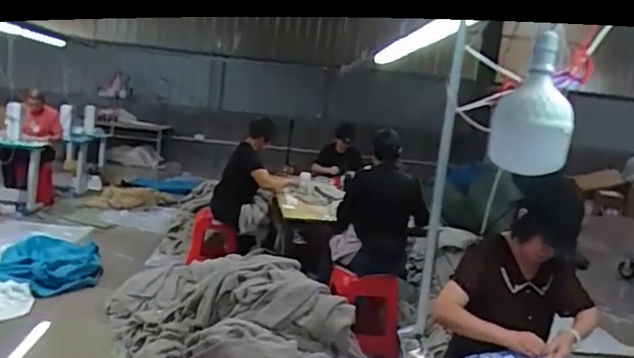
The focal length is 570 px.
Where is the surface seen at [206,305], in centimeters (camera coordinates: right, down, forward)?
(-46.9, 53.5, 240.6)

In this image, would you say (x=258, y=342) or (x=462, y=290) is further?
(x=258, y=342)

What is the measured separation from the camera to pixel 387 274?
290.9 centimetres

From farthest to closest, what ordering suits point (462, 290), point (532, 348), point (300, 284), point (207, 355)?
point (300, 284)
point (207, 355)
point (462, 290)
point (532, 348)

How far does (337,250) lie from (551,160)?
209.4 centimetres

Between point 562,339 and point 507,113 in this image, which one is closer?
point 507,113

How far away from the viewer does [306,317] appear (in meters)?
2.223

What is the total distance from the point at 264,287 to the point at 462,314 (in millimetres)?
907

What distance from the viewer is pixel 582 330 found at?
5.633 ft

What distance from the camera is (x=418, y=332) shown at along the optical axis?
4.191 feet

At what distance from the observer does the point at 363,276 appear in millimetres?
2837

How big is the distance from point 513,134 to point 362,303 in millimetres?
2165

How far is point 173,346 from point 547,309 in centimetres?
144.9

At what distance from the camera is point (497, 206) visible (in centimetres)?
196.6

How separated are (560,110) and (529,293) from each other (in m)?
0.998

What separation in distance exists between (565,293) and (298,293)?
38.52 inches

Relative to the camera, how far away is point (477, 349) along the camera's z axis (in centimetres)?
167.5

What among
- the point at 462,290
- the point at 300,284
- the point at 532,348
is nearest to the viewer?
the point at 532,348

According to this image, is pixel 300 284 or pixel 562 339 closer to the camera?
pixel 562 339

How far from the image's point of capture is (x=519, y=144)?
865mm

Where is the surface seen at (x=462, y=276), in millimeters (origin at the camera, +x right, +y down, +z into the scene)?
(456, 306, 1775)

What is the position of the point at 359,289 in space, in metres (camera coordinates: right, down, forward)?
(0.212, 0.545, 2.812)

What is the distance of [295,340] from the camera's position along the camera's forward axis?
2207mm
